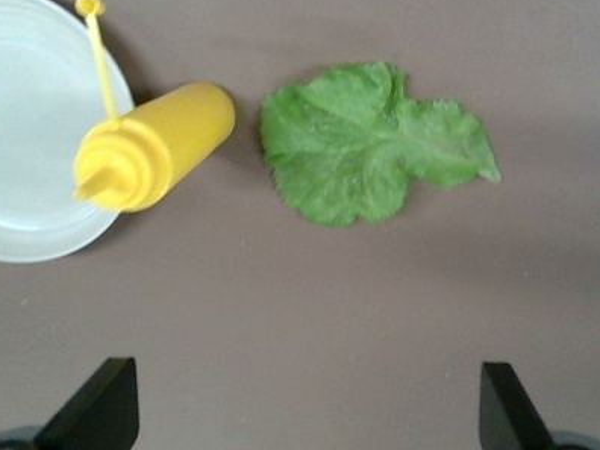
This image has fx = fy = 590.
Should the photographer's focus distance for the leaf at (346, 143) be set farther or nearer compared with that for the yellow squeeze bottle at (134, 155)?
Farther.

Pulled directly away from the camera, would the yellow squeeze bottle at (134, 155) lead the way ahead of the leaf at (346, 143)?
No.

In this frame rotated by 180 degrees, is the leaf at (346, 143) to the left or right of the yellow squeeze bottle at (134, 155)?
Left.

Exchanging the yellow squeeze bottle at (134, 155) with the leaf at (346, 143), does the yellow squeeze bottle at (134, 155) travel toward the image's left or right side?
Right.

